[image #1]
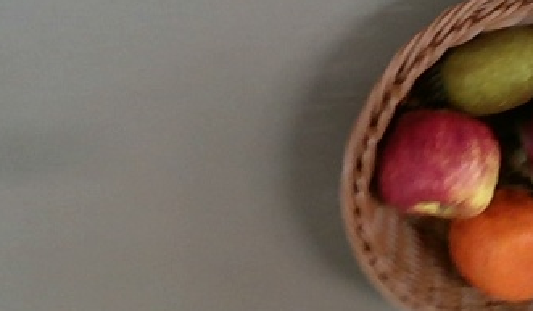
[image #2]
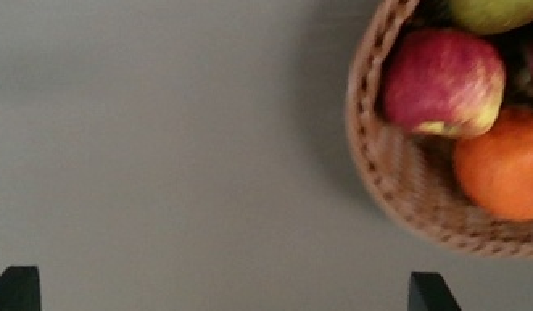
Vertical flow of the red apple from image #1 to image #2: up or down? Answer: up
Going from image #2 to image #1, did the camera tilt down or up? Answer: up
